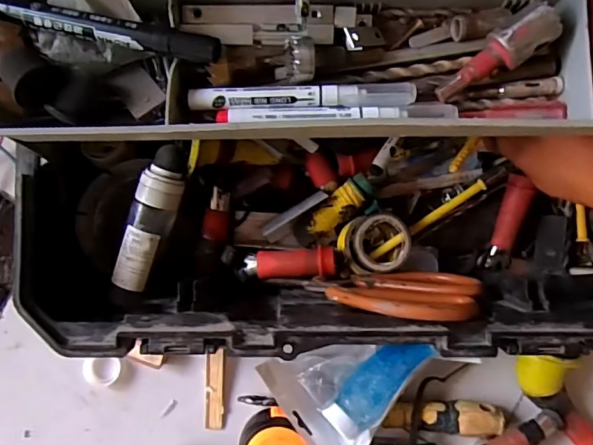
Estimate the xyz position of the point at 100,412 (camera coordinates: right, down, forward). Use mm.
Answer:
(-186, 180, 476)

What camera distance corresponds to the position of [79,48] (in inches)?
10.90

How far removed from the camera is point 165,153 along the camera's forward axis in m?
0.381

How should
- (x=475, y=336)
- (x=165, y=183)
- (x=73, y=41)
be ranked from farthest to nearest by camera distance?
(x=165, y=183) → (x=475, y=336) → (x=73, y=41)

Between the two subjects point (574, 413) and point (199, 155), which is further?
point (574, 413)

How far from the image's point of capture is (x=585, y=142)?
341 millimetres

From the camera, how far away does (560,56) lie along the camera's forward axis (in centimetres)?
29.0

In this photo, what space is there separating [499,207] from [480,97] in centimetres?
19.1

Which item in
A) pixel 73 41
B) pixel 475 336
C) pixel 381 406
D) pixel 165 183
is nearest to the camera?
pixel 73 41

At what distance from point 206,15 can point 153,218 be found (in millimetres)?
164

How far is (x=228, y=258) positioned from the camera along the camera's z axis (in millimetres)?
427

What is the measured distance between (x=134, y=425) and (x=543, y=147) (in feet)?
1.389

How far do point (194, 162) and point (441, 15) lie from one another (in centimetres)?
19.9

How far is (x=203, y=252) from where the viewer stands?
0.425 meters

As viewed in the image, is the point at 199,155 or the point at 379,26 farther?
the point at 199,155

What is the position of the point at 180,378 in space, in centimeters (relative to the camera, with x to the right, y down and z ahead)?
(-11.1, 14.9, 47.9)

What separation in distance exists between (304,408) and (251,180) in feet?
0.664

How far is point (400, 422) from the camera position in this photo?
449 mm

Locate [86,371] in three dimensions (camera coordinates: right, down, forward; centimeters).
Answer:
(-19.7, 13.9, 46.9)

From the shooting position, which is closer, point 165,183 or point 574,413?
point 165,183

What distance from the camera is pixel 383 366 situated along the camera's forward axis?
0.440 metres

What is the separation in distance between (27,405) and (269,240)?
0.934ft

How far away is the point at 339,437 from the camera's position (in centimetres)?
43.2
